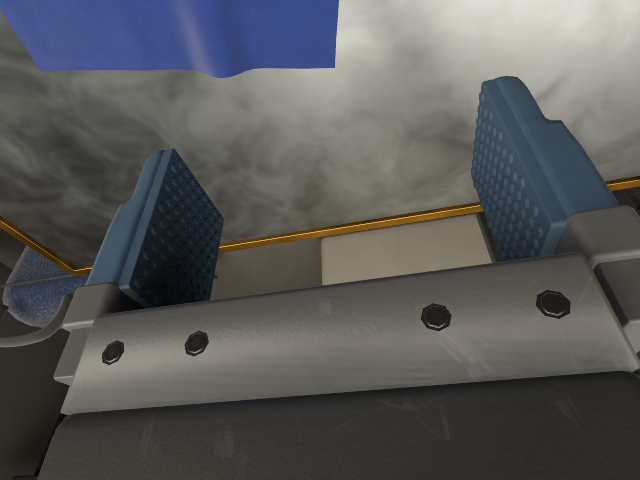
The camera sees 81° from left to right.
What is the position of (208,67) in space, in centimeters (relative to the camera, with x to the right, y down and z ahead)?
(-8.4, -13.0, 28.2)

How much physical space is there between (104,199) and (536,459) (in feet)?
1.500

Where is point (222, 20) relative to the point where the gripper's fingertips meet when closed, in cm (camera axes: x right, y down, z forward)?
(-7.0, -12.4, 13.0)

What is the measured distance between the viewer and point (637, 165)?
38.5cm

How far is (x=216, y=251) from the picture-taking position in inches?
5.53

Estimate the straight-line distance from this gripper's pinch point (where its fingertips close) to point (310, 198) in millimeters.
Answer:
289

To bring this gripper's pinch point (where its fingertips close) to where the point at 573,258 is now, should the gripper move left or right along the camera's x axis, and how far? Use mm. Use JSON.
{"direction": "right", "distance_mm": 39}

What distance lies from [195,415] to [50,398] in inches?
102.87

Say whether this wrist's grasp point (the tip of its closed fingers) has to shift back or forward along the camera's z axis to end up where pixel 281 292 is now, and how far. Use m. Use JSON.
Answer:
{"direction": "back", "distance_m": 0.057}

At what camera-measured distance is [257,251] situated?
1.866 meters

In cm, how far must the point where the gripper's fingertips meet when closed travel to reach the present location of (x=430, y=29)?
20.7

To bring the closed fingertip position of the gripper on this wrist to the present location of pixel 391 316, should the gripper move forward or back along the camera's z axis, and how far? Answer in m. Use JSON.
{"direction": "back", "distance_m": 0.065}

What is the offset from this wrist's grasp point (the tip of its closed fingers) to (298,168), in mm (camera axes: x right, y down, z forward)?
(-25, -46, 252)

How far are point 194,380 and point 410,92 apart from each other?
30.5cm

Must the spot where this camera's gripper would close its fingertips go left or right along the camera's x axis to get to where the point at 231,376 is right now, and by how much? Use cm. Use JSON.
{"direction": "left", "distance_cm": 1.8}

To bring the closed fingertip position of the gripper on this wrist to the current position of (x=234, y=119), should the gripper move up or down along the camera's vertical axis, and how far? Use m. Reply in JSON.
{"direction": "up", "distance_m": 0.080}

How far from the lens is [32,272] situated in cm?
142.8

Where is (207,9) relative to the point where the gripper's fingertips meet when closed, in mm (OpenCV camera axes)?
(-78, -127, 122)

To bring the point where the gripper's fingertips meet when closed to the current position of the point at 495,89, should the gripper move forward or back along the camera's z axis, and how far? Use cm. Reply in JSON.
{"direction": "back", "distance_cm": 2.7}

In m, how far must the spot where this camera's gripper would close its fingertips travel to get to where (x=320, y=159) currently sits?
0.249
